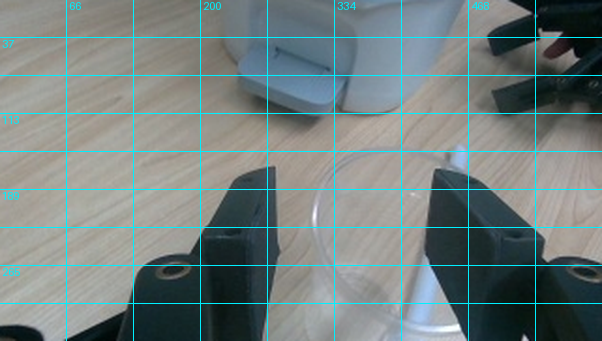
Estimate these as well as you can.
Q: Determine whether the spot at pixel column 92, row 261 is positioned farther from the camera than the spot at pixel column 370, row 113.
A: Nope.
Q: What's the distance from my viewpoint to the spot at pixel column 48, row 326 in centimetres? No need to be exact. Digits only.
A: 19
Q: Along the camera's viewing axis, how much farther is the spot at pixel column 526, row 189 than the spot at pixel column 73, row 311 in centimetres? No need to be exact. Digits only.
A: 8
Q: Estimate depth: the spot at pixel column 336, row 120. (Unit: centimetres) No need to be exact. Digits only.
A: 29
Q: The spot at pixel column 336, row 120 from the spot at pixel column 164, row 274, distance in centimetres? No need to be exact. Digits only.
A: 23
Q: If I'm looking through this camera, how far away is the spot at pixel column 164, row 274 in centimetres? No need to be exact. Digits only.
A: 7
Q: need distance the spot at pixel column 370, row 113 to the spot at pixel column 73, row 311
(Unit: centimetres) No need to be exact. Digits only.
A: 22
